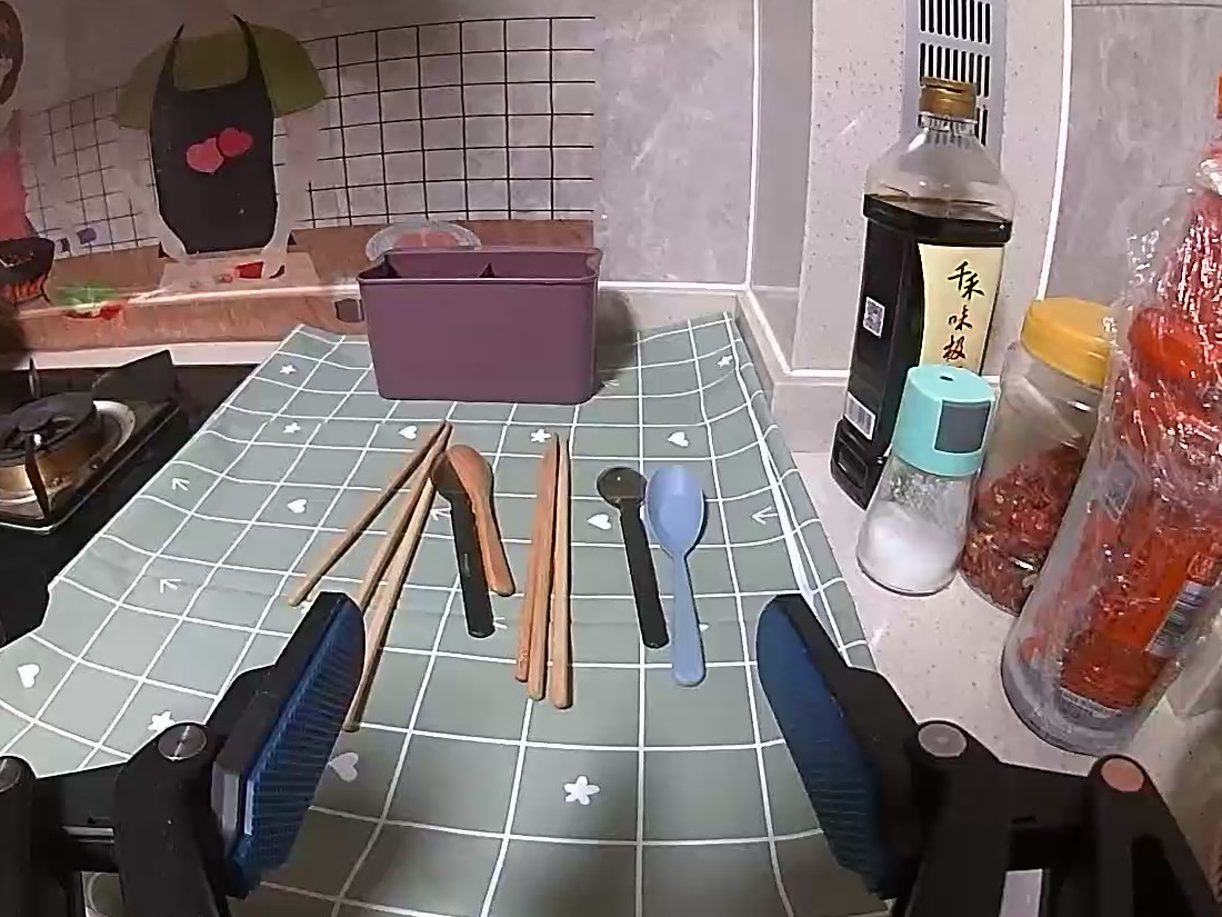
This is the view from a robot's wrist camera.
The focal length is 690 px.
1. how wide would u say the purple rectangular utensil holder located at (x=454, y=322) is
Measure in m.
Roughly 0.182 m.
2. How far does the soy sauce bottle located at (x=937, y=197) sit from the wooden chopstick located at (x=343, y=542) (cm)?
Just about 39.1 cm.
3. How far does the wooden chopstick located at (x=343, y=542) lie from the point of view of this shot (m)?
Roughly 0.385 m from the viewpoint.
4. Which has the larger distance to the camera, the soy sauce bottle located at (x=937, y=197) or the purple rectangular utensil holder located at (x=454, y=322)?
The purple rectangular utensil holder, by depth.
